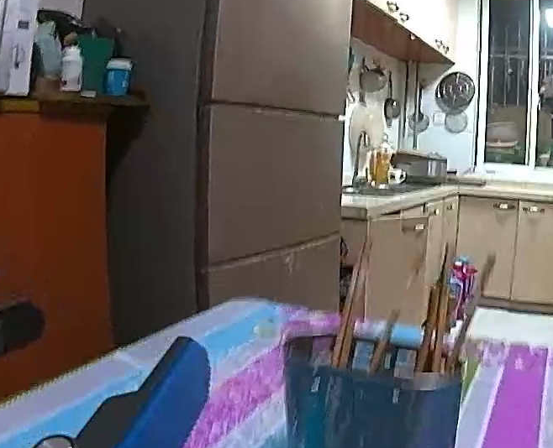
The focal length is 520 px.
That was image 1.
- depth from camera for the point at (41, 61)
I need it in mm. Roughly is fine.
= 998
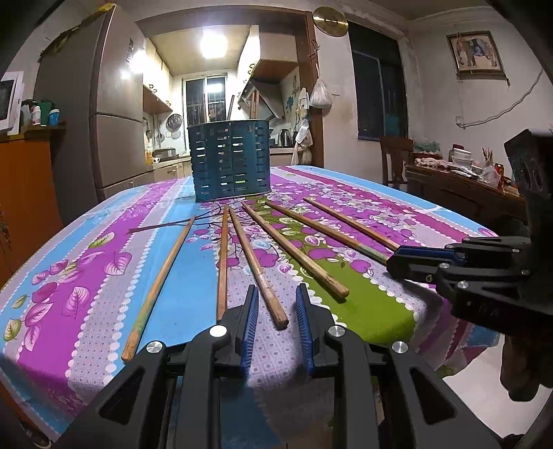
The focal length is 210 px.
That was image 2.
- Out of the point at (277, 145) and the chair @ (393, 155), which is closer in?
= chair @ (393, 155)
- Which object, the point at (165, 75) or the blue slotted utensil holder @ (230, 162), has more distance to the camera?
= point at (165, 75)
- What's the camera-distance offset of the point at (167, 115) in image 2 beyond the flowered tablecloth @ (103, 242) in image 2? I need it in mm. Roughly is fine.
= 2564
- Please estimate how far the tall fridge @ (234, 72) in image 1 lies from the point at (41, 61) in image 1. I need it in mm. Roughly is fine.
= 438
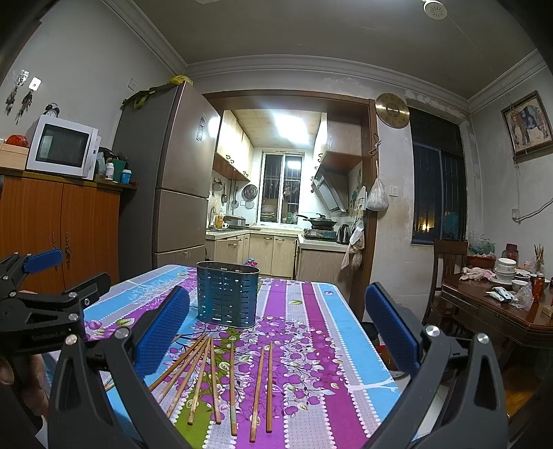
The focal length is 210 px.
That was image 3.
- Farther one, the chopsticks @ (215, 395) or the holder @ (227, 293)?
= holder
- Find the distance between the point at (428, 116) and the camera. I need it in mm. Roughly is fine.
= 1562
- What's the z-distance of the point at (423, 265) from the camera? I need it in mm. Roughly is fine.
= 1519
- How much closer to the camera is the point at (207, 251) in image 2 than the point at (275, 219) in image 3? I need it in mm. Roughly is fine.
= 3739
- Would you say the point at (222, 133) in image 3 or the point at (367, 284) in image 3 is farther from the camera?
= point at (222, 133) in image 3
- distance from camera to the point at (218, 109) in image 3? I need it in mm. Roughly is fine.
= 1855
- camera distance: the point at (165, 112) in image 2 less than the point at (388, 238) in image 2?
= No.
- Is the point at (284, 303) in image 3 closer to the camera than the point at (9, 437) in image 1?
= No.
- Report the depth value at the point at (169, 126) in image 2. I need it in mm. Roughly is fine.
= 2881
